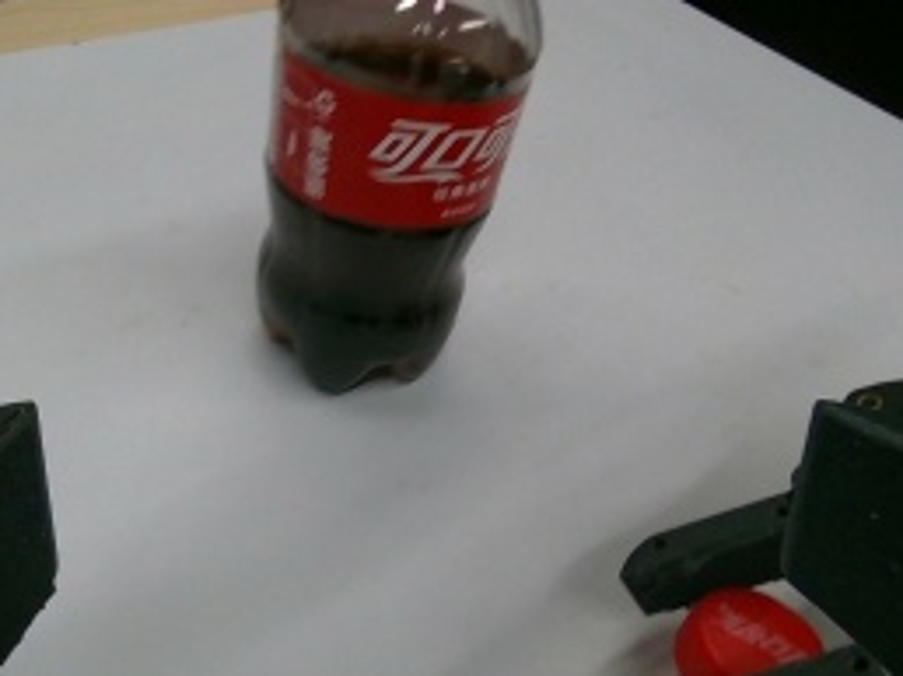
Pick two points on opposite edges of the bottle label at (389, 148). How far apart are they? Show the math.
Physical span: about 5.4 cm
Endpoints: (276, 128), (499, 168)
Apparent span = sqrt((499 - 276)^2 + (168 - 128)^2) = 227 px
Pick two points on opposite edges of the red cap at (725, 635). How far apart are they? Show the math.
Physical span: about 2.8 cm
Endpoints: (676, 650), (797, 614)
Apparent span = sqrt((797 - 676)^2 + (650 - 614)^2) = 126 px
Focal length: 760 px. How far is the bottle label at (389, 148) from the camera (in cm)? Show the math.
Distance from the camera = focal length * physical span / apparent span = 760 * 5.4 / 227 = 18.1 cm
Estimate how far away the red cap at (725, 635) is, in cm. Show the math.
Distance from the camera = focal length * physical span / apparent span = 760 * 2.8 / 126 = 16.9 cm
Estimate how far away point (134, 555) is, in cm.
19.0
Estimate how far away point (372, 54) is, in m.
0.156
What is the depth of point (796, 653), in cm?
16.5
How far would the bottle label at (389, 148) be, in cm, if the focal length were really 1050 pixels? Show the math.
Distance from the camera = focal length * physical span / apparent span = 1050 * 5.4 / 227 = 25.0 cm
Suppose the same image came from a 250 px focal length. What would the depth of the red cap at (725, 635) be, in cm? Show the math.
Distance from the camera = focal length * physical span / apparent span = 250 * 2.8 / 126 = 5.6 cm
